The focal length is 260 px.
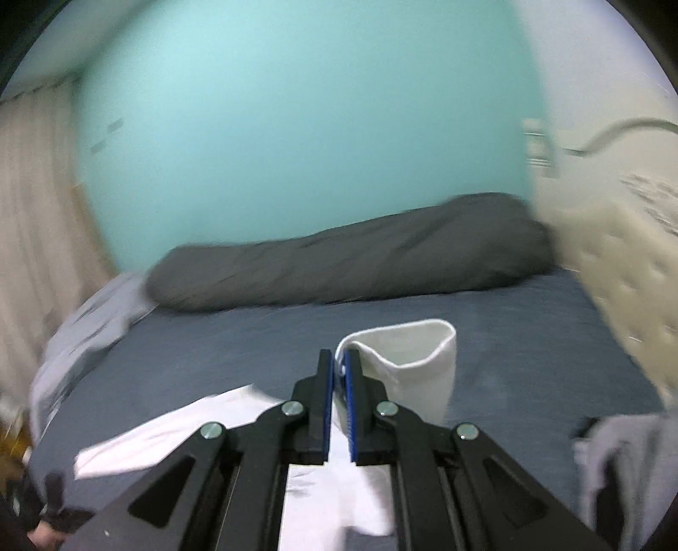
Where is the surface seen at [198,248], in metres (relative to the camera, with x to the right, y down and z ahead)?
(-0.663, -0.194, 1.116)

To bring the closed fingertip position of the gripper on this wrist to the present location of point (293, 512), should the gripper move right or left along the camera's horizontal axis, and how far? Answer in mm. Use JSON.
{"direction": "left", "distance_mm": 78}

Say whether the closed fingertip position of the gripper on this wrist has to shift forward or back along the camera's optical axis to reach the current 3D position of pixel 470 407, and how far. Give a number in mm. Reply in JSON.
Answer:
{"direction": "forward", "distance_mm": 328}

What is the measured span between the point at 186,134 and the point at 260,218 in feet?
2.02

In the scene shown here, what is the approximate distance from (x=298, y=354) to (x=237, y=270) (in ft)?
1.48

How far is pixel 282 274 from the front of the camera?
3.020ft

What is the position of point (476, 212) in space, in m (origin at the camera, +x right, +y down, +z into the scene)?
(0.478, -0.263, 0.779)

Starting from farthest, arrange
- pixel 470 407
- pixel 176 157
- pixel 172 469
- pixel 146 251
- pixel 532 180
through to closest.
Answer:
pixel 146 251
pixel 176 157
pixel 532 180
pixel 470 407
pixel 172 469

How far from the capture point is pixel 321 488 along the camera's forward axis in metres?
0.37

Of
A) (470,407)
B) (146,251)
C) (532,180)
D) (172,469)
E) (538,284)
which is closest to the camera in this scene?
(172,469)

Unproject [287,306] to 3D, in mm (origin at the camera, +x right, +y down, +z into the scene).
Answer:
(-179, 64, 934)

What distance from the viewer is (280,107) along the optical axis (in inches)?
34.02

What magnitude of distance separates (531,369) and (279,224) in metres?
1.06

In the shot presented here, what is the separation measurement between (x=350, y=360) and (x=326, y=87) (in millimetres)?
1066

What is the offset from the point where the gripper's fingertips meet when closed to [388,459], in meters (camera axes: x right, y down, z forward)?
(0.015, 0.018, -0.060)

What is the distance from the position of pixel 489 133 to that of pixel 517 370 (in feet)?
2.84

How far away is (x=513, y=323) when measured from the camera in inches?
23.89

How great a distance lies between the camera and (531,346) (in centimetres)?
52.2

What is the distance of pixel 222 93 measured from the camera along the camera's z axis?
2.807 ft

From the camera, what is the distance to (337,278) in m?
0.87

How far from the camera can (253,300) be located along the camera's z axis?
0.95m

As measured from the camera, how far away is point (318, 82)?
0.79 meters

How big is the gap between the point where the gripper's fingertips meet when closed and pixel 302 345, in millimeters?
651

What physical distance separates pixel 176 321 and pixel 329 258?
0.75m

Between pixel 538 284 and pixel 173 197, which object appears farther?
pixel 173 197

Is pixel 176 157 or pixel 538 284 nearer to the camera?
pixel 538 284

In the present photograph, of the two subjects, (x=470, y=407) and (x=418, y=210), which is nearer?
(x=470, y=407)
